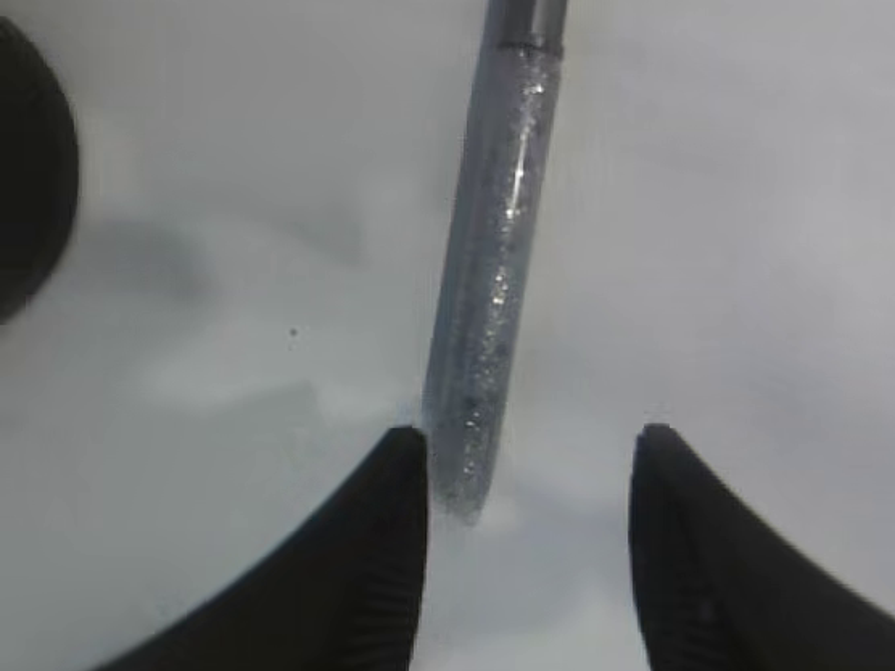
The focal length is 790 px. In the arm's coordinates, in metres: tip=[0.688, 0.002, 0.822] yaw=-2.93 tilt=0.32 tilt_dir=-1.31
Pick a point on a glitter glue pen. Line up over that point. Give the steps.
Glitter glue pen: at (491, 300)
Where the gripper would land: (531, 402)
Error right in the image: about -0.009 m
Error up in the image: about 0.023 m
Image right, in the arm's axes = (cos(yaw), sin(yaw)) = (cos(-2.93), sin(-2.93)) = (-0.978, -0.210)
Image up, in the arm's axes = (-sin(yaw), cos(yaw)) = (0.210, -0.978)
Move = error right * image right + error up * image up = -0.009 * (-0.978, -0.210) + 0.023 * (0.210, -0.978) = (0.014, -0.021) m
Target = tip + move = (0.688, 0.002) + (0.014, -0.021) = (0.702, -0.019) m
Distance to move = sqrt(0.014^2 + (-0.021)^2) = 0.025 m
Lined up already (within 0.02 m)? 0.025 >= 0.02, so no
